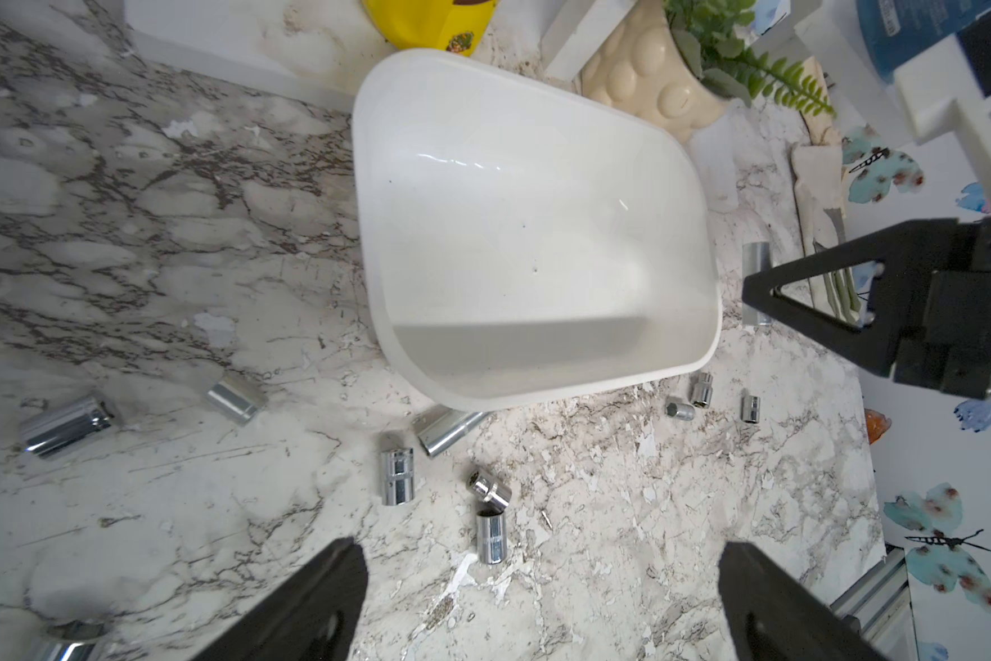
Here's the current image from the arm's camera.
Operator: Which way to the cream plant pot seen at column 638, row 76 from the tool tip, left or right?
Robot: right
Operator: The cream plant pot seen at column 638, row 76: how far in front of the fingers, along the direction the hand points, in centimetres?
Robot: 24.5 centimetres
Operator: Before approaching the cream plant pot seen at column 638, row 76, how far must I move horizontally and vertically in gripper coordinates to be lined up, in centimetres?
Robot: right by 6.7 centimetres, up by 12.4 centimetres
